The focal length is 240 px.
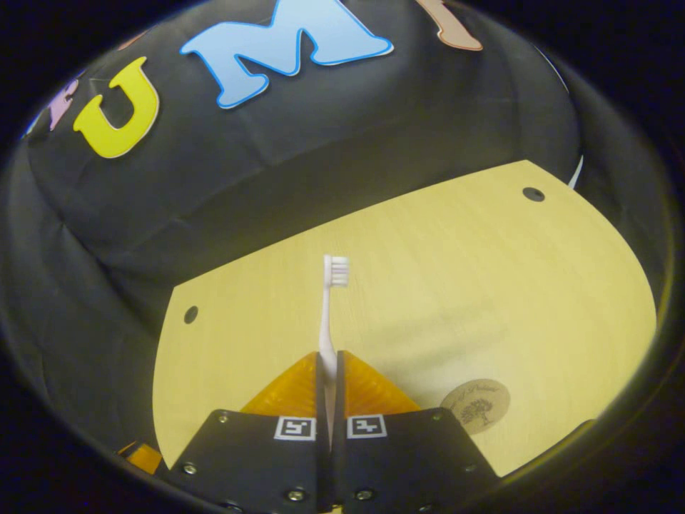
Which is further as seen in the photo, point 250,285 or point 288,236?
point 288,236

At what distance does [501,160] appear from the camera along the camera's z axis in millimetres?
495

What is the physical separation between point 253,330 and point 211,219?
1.129 feet

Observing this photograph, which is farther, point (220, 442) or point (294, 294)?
point (294, 294)

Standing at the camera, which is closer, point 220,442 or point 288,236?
point 220,442

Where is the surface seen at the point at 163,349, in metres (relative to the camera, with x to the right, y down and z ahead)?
(-0.477, 0.269, 0.442)

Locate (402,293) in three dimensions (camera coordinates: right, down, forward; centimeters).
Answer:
(9.4, 6.2, 35.6)

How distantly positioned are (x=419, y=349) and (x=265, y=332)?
0.266 m

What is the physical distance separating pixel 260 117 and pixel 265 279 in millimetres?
386

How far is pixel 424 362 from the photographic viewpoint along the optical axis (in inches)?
10.37

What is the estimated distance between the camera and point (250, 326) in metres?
0.403

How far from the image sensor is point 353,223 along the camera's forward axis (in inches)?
20.89

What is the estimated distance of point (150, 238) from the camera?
52.2 centimetres

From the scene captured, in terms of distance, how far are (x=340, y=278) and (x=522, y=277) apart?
0.313 meters

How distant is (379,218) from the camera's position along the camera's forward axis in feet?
1.663

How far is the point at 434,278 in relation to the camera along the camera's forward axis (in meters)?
0.353

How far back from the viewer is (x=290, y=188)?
504 mm

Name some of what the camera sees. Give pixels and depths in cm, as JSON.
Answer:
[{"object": "white toothbrush", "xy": [326, 333], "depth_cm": 14.8}, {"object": "round wooden coaster", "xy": [475, 405], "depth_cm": 19.5}]
